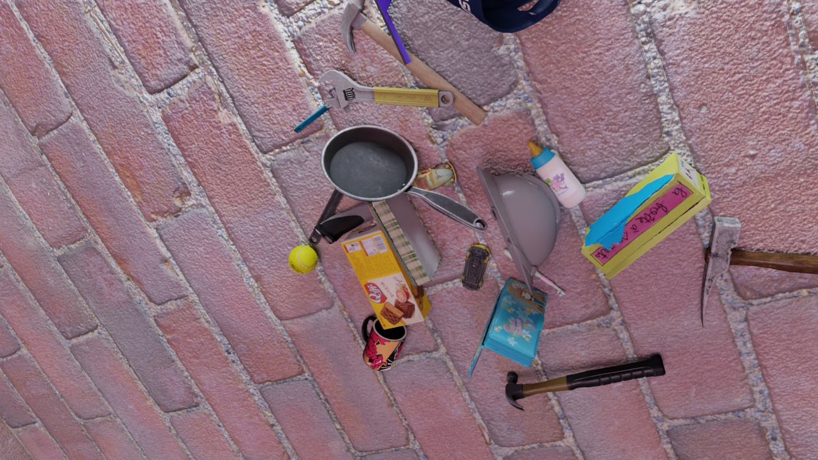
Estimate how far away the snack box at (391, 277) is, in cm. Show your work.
Edges: (363, 230), (412, 324)
True size across the view ~ 23.5 cm
Size in pixels = sqrt((412 - 363)**2 + (324 - 230)**2) = 106 px
Focal length ~ 590 px
Distance = focal length * true size / size in pixels = 590 * 23.5 / 106 = 130.8 cm
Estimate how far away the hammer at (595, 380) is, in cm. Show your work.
Edges: (505, 392), (665, 373)
True size across the view ~ 33.8 cm
Size in pixels = sqrt((665 - 505)**2 + (392 - 373)**2) = 161 px
Distance = focal length * true size / size in pixels = 590 * 33.8 / 161 = 123.9 cm
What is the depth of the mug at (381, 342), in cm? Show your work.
Edges: (375, 315), (375, 370)
True size across the view ~ 12.9 cm
Size in pixels = 370 - 315 = 55 px
Distance = focal length * true size / size in pixels = 590 * 12.9 / 55 = 138.4 cm
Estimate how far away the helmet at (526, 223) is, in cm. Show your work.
Edges: (517, 173), (561, 296)
True size across the view ~ 24.3 cm
Size in pixels = sqrt((561 - 517)**2 + (296 - 173)**2) = 131 px
Distance = focal length * true size / size in pixels = 590 * 24.3 / 131 = 109.4 cm
